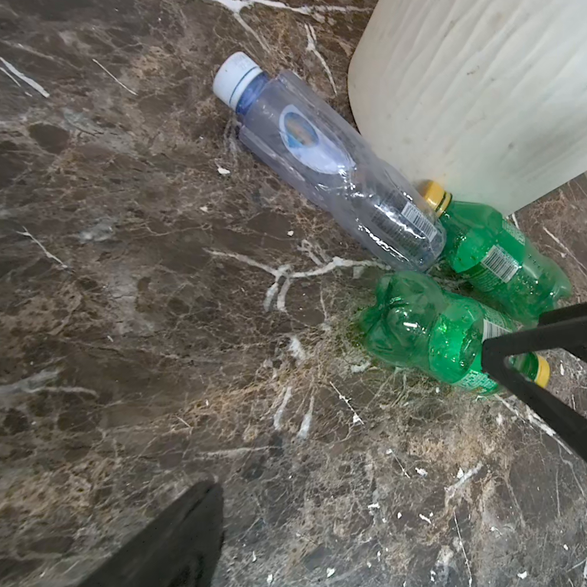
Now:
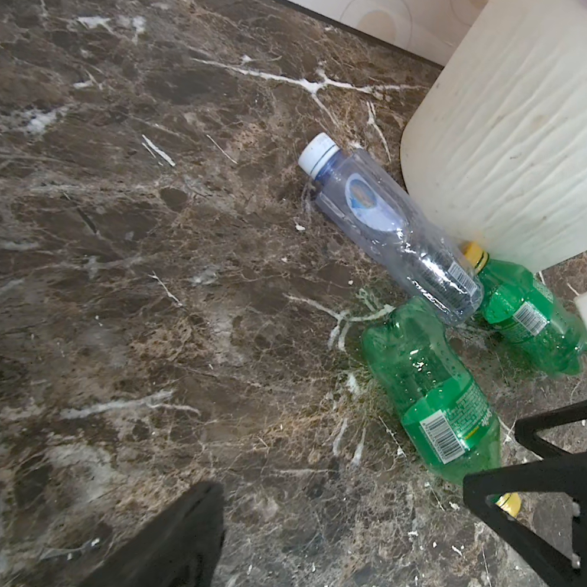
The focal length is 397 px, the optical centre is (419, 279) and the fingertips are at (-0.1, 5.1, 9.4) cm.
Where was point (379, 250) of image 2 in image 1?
[323, 195]
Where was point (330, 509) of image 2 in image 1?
[272, 490]
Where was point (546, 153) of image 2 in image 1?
[508, 63]
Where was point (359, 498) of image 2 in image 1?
[308, 474]
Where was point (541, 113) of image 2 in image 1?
[499, 10]
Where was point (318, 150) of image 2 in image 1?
[234, 73]
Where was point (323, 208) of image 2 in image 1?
[251, 147]
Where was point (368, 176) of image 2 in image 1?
[304, 108]
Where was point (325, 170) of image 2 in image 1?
[247, 99]
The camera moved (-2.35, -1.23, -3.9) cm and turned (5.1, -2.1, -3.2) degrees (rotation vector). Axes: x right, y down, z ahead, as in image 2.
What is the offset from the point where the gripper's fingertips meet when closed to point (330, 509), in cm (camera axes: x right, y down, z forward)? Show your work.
Match in image 1: (272, 490)
Lens distortion: small
Corrected for the turn = (272, 490) rotated by (-5.1, 2.1, 3.2) degrees = (268, 526)
Disparity in x = 268 − 330 = -62 px
Pixels from centre = 268 − 419 = -151 px
Depth = (focal length × move right − pixels from centre × move ahead) / disparity = (397 × (-2.35) − (-151) × (-3.9)) / (-62) = (-932.95 − 588.9) / (-62) = -1521.85 / (-62) = 24.5 cm
Right of the camera ≈ -5.5 cm
Down from the camera ≈ 13.3 cm
Offset = (right, down, depth) − fingertips = (-5.5, 13.3, 24.5) − (-0.1, 5.1, 9.4) = (-5.4, 8.2, 15.1) cm
Between the fingers? no
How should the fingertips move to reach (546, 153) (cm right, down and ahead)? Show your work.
Match in image 1: (508, 63)
Lens distortion: small, but non-square pixels can throw off triangulation
Depth ≈ 29.4 cm
Right of the camera ≈ 9.5 cm
Down from the camera ≈ -8.8 cm
Offset = (right, down, depth) − fingertips = (9.5, -8.8, 29.4) − (-0.1, 5.1, 9.4) = (9.6, -13.9, 20.0) cm
Between the fingers? no
